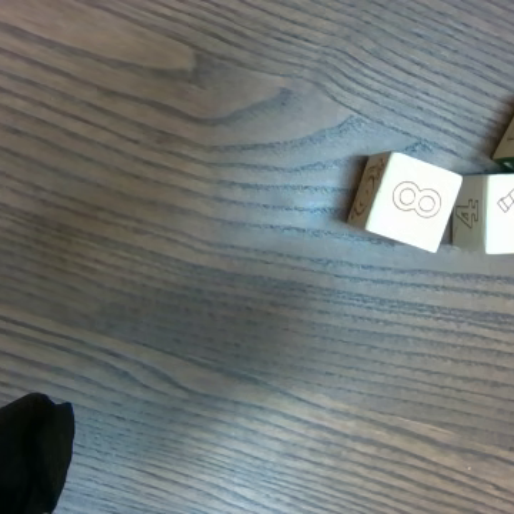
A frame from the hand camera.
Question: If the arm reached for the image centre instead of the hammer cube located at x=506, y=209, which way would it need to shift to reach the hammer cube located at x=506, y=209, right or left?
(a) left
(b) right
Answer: (b) right

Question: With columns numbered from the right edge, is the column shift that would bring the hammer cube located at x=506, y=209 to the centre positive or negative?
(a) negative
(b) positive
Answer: (b) positive

